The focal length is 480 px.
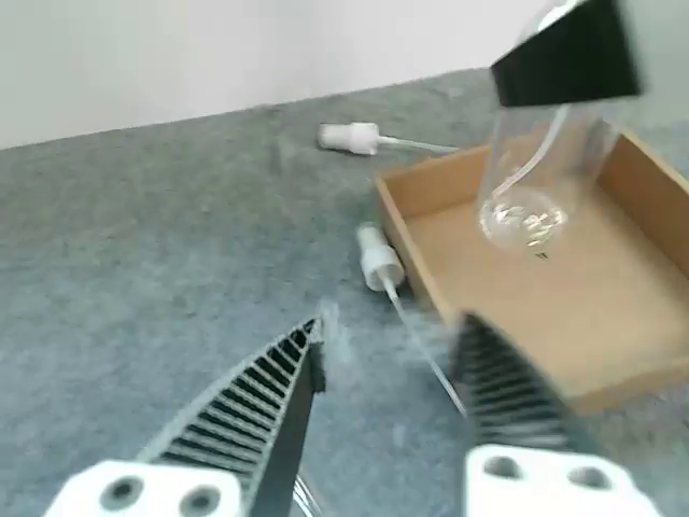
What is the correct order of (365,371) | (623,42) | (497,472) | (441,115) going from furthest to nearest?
(441,115), (365,371), (623,42), (497,472)

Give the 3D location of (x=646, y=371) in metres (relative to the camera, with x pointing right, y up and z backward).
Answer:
(0.141, -0.053, -0.228)

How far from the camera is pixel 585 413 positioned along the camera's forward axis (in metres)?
0.239

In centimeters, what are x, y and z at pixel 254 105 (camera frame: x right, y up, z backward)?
(-7.6, 13.1, -42.1)

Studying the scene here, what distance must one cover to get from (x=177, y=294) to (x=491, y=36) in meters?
0.318

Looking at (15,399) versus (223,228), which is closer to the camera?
(15,399)

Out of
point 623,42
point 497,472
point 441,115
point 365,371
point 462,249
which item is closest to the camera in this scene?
point 497,472

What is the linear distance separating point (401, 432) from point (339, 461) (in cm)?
3.4

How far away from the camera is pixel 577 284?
11.19 inches

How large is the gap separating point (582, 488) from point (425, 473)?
17.0 cm

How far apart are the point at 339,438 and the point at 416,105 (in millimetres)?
277

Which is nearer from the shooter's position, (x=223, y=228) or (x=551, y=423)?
(x=551, y=423)

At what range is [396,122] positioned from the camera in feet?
1.293

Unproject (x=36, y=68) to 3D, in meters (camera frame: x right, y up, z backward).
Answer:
(-0.237, 0.145, -0.374)

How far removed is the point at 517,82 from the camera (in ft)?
0.462

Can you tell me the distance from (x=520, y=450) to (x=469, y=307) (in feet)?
0.674

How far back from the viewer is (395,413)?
0.826 feet

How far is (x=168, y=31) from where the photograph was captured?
0.367 meters

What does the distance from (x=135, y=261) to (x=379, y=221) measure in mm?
166

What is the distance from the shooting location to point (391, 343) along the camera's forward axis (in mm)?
275

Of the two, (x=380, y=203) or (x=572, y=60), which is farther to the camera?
(x=380, y=203)

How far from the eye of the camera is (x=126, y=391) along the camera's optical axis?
0.268 m

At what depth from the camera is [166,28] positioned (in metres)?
0.365
